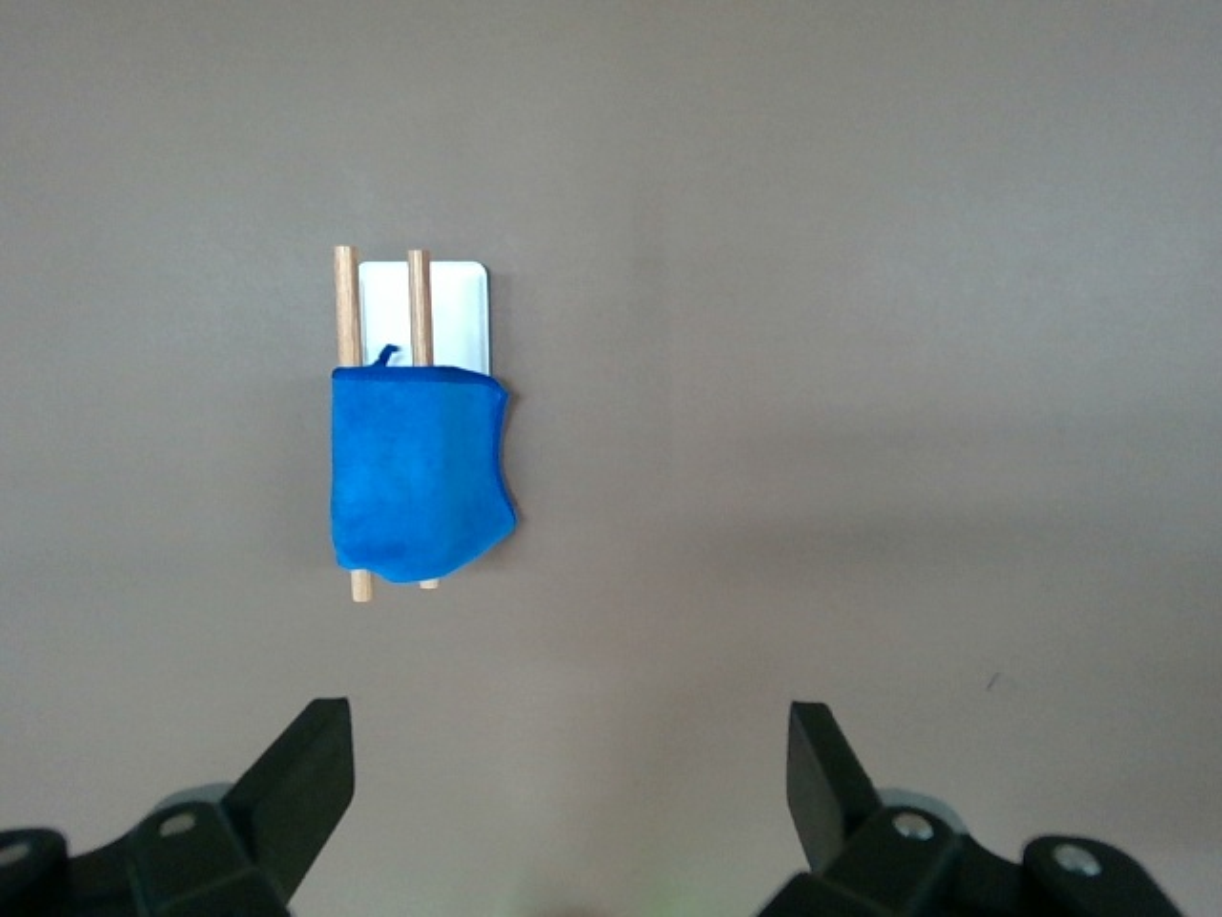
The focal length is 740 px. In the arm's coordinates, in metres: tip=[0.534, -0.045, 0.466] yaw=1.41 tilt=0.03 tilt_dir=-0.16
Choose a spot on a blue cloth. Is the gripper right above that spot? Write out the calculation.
Blue cloth: pixel (422, 505)
Spot straight below the gripper: (605, 474)
Error right in the image ≈ -0.128 m
Error up in the image ≈ -0.005 m
Image right, in the arm's axes = (cos(yaw), sin(yaw)) = (cos(1.41), sin(1.41)) = (0.160, 0.987)
Image up, in the arm's axes = (-sin(yaw), cos(yaw)) = (-0.987, 0.160)
Move = error right × image right + error up × image up = -0.128 × (0.160, 0.987) + (-0.005) × (-0.987, 0.160) = (-0.016, -0.127) m
New position = tip + move = (0.534, -0.045) + (-0.016, -0.127) = (0.518, -0.172) m
Distance to move = √((-0.016)² + (-0.127)²) = 0.128 m
Lined up (within 0.02 m)? 0.128 ≥ 0.02, so no
